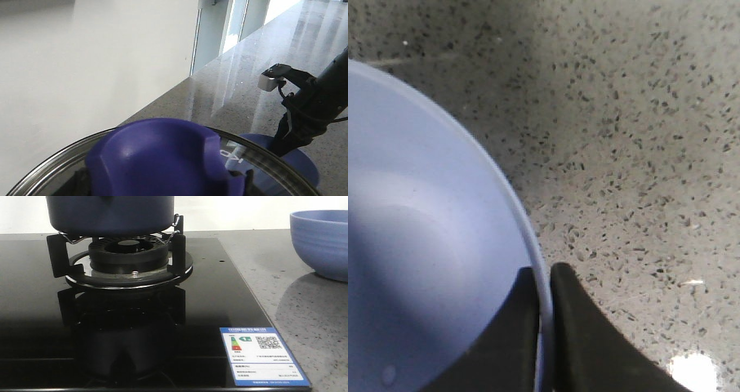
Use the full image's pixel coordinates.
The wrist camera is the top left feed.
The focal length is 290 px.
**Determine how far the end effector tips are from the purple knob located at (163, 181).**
0.016 m

